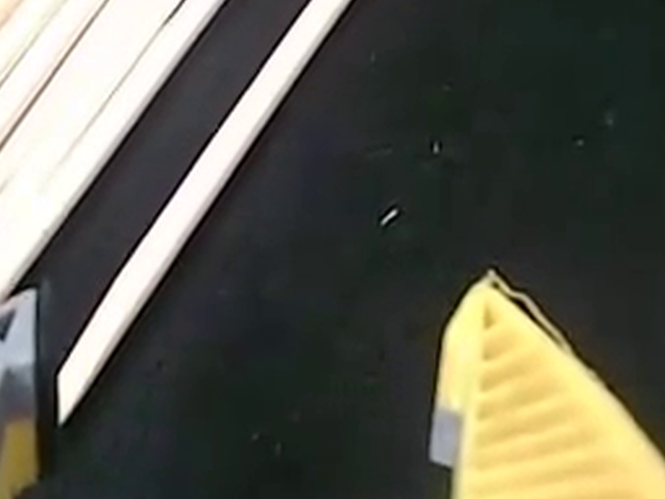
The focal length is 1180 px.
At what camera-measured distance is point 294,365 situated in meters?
0.182

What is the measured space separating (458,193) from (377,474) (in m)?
0.047

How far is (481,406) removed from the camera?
5.08 inches

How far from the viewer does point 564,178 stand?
0.202 m

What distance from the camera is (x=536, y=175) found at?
201mm

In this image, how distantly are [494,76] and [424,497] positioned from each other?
0.072 m

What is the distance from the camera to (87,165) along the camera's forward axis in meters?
0.185

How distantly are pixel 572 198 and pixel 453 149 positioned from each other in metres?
0.020

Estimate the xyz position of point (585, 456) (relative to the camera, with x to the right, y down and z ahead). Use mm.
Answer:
(23, 19, 119)

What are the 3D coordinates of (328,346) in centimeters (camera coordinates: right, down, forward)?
(-0.1, 1.5, 18.4)

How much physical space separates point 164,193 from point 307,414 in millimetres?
41

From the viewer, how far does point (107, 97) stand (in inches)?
7.52

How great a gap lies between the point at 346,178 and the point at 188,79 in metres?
0.031

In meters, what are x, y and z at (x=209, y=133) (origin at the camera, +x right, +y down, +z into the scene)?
(-0.020, -0.019, 0.194)

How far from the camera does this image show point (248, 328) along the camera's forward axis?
0.600ft

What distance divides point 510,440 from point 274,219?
75 mm

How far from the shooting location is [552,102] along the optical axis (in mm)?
207

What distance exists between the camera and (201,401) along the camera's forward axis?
0.583ft
